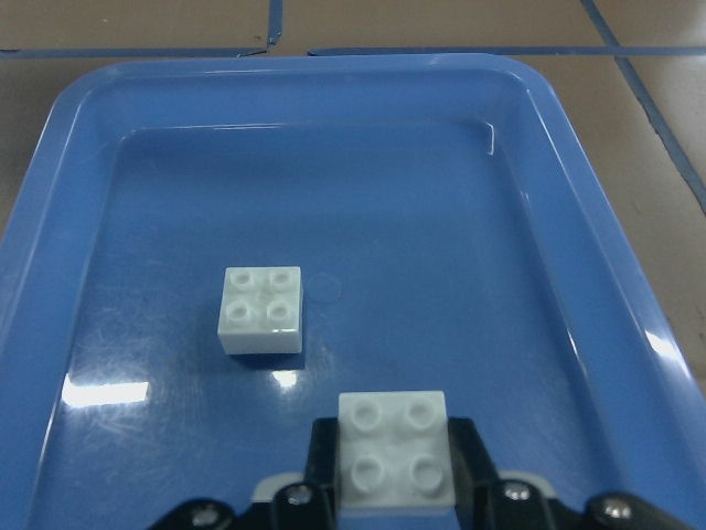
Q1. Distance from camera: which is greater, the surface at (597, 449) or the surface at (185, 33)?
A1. the surface at (185, 33)

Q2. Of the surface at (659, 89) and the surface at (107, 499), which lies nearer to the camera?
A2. the surface at (107, 499)

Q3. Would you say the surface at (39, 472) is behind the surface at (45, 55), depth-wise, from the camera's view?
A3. no

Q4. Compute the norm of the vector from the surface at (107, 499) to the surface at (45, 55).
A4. around 29.6 cm

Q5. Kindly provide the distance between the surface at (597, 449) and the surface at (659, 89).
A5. around 25.2 cm

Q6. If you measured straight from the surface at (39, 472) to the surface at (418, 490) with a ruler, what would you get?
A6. around 14.4 cm

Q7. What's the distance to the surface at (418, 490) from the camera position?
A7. around 14.0 cm

